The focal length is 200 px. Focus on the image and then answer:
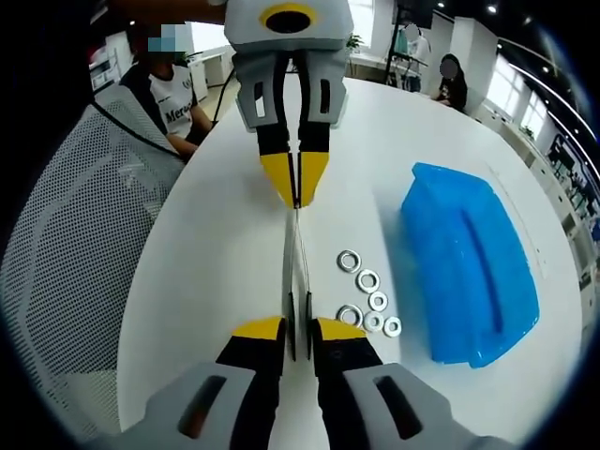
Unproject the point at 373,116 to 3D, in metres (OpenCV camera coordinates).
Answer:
(0.138, -0.218, 0.323)

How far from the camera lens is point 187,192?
0.191m

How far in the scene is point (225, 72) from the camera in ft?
9.193

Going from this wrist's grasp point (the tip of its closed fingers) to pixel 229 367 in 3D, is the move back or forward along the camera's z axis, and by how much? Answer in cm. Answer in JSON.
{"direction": "back", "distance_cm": 7.2}

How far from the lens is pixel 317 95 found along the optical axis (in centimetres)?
11.6

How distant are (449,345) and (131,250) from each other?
29.8 centimetres

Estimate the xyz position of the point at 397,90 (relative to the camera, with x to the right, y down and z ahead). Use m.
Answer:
(0.335, -0.491, 0.516)

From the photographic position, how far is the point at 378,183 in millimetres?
207

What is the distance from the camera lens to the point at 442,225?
11.5 centimetres

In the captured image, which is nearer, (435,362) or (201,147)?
(435,362)

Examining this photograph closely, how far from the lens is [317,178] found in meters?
0.144

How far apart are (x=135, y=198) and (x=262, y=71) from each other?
0.603 ft

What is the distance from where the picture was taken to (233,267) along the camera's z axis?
0.145m

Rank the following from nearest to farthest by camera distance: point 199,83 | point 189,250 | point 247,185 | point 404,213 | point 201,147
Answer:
point 189,250 → point 404,213 → point 247,185 → point 201,147 → point 199,83

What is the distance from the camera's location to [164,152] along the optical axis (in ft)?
0.642

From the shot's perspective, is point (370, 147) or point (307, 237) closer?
point (307, 237)

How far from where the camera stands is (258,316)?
0.410 feet

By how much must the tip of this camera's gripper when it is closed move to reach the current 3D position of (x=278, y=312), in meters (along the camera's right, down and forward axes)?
(-0.020, -0.004, 0.002)

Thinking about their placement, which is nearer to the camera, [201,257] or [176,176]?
[201,257]

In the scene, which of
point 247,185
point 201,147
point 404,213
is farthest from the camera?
point 201,147

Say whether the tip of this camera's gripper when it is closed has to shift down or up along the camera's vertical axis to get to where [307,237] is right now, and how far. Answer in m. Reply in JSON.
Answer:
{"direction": "up", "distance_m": 0.055}

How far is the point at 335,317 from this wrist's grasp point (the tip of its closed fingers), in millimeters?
19

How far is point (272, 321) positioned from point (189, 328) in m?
0.070

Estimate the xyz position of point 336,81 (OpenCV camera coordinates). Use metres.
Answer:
(0.024, -0.105, 0.111)

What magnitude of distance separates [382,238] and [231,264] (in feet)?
0.422

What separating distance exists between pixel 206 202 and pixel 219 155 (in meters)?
0.086

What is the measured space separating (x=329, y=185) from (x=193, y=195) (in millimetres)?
145
